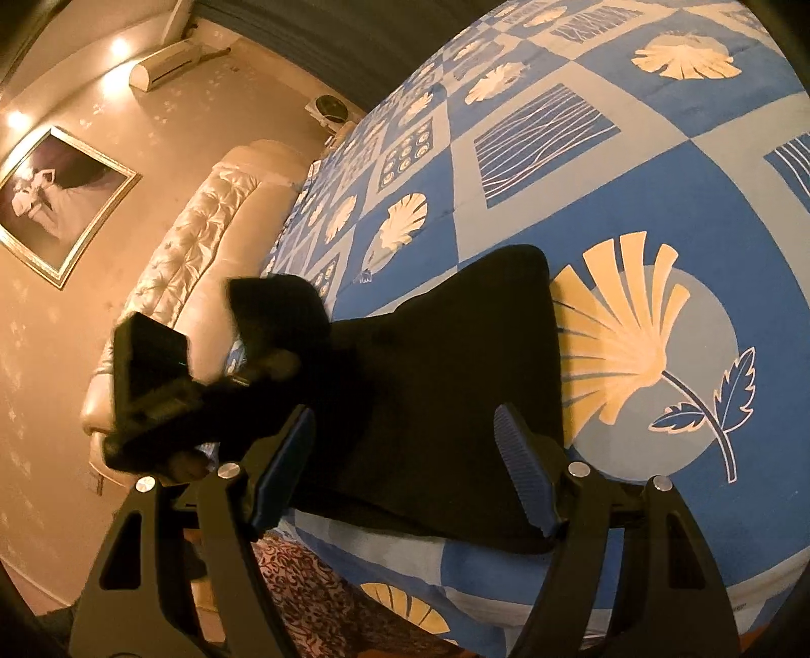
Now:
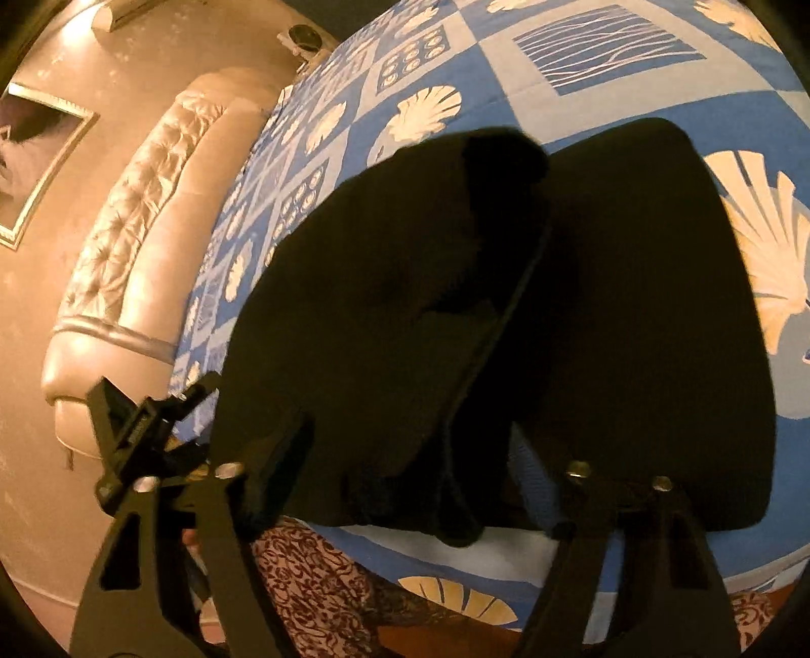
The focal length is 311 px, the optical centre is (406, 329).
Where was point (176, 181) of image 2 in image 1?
[215, 250]
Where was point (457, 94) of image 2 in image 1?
[425, 205]
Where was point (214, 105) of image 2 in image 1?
[249, 177]
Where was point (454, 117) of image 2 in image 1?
[419, 230]
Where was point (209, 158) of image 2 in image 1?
[246, 229]
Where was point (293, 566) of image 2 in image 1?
[290, 576]
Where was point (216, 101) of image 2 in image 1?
[250, 174]
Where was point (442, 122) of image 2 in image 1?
[410, 234]
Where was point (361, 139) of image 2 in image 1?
[362, 240]
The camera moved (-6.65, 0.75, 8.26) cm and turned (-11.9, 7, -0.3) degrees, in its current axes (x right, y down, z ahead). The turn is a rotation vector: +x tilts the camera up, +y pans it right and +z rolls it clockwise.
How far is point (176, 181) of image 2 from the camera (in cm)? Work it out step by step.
Match in image 1: (215, 250)
Lens distortion: too large to triangulate
Estimated depth: about 93.1 cm
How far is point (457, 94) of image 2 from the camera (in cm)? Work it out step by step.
Match in image 1: (425, 205)
Lens distortion: too large to triangulate
Estimated depth: about 23.5 cm
